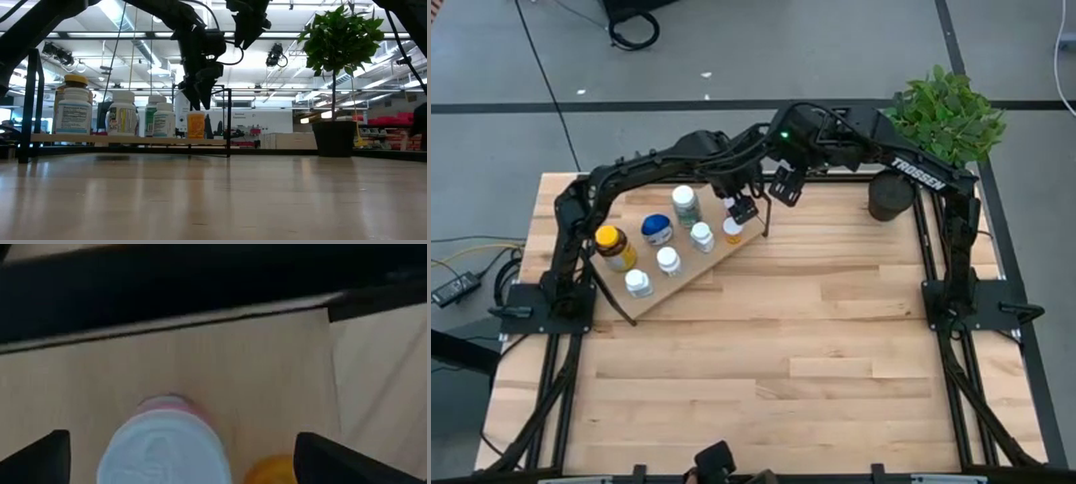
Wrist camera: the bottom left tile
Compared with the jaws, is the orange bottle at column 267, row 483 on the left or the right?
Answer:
The orange bottle at column 267, row 483 lies to the gripper's right.
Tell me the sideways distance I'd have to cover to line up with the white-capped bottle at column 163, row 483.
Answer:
To line the gripper up with the white-capped bottle at column 163, row 483, it needs to move 0.7cm left.
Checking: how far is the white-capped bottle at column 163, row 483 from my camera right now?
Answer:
The white-capped bottle at column 163, row 483 sits 11.5cm from the camera.
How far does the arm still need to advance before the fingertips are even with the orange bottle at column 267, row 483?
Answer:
The along-axis distance from the fingertips to the orange bottle at column 267, row 483 works out to 5.0cm.
